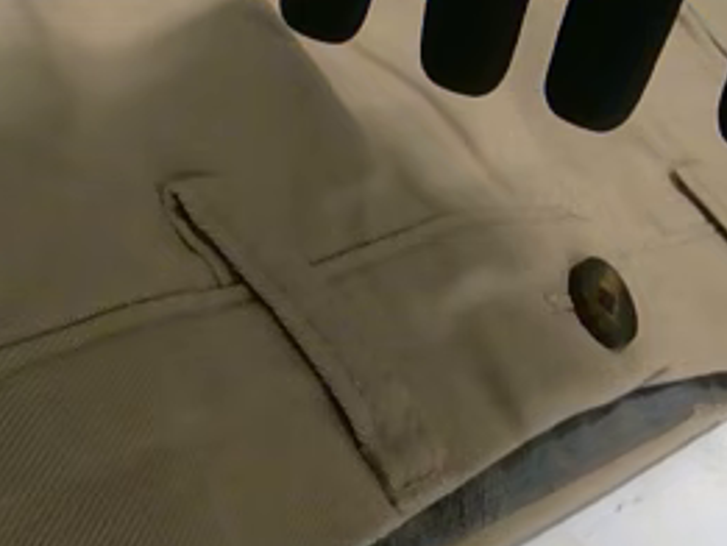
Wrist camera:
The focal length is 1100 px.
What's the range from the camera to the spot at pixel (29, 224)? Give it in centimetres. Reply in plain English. 14.9 centimeters or so.
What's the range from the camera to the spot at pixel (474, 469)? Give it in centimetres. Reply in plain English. 16.4 centimeters or so.
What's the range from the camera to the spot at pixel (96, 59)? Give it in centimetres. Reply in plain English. 18.1 centimeters or so.
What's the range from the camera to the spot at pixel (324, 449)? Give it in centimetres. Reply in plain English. 14.9 centimeters or so.
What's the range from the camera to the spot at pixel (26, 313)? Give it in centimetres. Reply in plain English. 13.8 centimeters or so.
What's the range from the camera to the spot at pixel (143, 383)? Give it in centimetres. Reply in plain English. 14.0 centimeters or so.
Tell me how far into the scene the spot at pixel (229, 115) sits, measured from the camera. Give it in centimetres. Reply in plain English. Its depth is about 19.0 centimeters.
